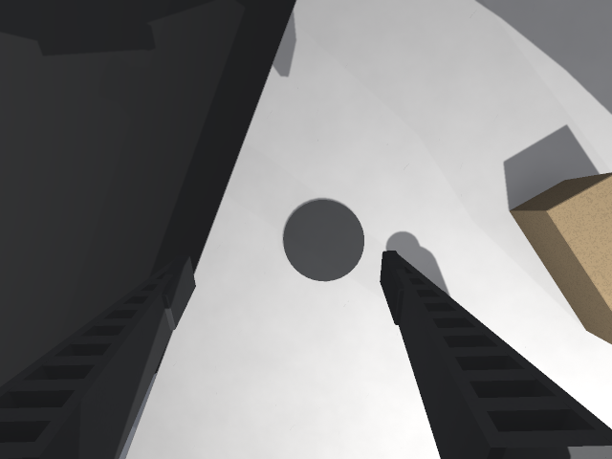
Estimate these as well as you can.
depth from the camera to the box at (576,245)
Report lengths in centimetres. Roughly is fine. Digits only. 29
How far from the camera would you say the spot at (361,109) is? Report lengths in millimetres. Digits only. 399
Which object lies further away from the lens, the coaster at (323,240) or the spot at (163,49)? spot at (163,49)
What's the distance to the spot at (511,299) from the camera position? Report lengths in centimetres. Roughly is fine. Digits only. 38
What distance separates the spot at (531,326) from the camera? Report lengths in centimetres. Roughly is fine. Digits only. 38
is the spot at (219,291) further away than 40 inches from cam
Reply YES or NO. NO
